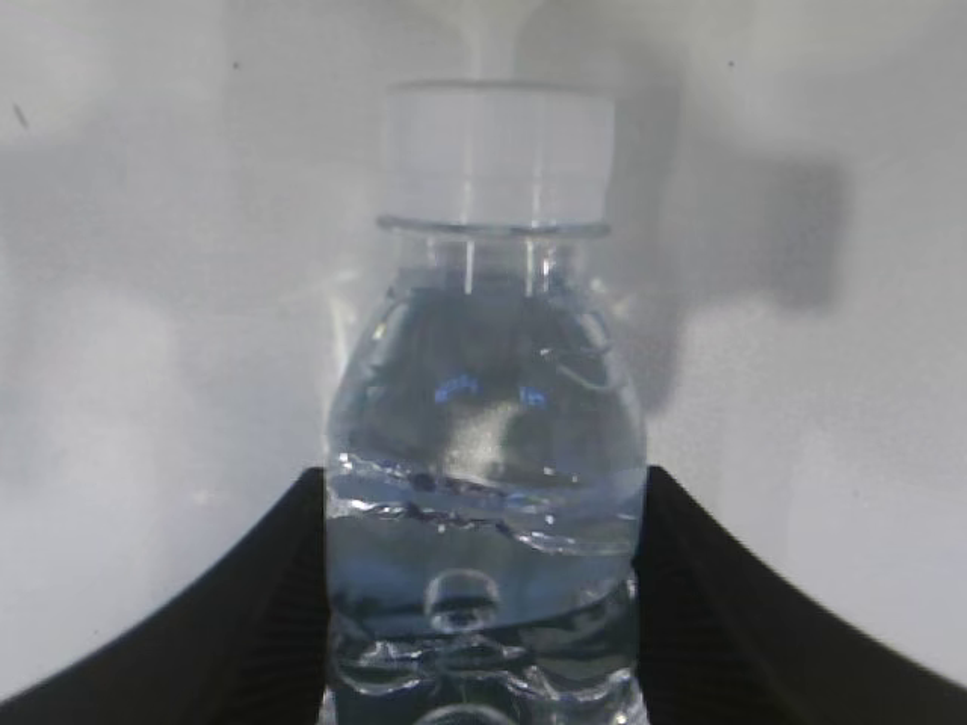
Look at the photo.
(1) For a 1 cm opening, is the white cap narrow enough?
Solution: No.
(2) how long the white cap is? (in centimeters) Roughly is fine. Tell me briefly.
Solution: Estimated 4 cm.
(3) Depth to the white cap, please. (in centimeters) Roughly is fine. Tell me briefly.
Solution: 13 cm.
